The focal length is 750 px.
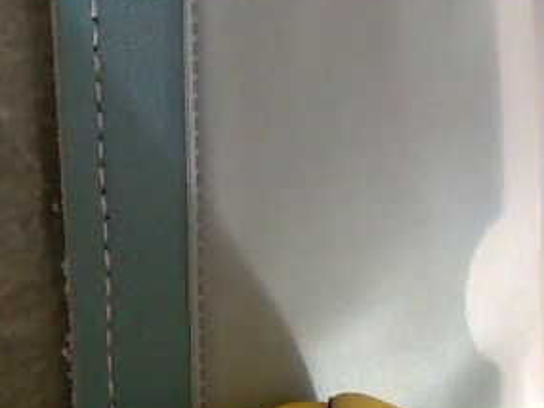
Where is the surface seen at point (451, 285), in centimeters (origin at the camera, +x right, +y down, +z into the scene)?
(2.4, 1.1, 10.1)

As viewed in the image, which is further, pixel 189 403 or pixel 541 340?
pixel 541 340

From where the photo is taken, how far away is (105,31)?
82 millimetres

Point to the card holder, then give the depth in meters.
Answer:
[123, 178], 0.084 meters

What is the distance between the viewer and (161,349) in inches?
3.42

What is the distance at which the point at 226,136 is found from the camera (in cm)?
8.7

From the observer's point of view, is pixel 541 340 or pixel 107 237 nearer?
pixel 107 237

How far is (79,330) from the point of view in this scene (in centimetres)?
8.4

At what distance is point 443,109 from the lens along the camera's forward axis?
0.326 feet

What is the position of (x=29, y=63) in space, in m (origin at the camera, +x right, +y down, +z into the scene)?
(-0.027, -0.015, 0.083)

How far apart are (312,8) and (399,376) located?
48 mm

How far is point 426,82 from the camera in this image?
0.321 feet

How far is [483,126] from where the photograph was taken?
0.337ft

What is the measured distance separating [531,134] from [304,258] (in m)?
0.041

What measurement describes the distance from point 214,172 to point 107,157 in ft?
0.040

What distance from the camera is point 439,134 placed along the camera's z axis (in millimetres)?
99

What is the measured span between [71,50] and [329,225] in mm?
36
